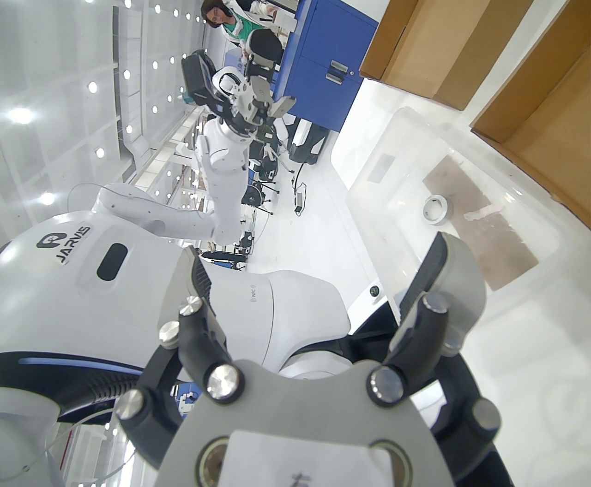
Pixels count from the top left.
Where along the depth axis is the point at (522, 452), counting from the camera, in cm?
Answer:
20.6 cm
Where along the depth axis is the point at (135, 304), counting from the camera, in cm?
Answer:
29.0 cm
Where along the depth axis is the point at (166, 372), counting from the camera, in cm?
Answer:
7.2 cm
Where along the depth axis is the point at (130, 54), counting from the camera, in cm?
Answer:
379.2 cm
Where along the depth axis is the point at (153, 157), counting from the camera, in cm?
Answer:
499.8 cm
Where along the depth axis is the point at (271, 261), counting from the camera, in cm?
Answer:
298.4 cm
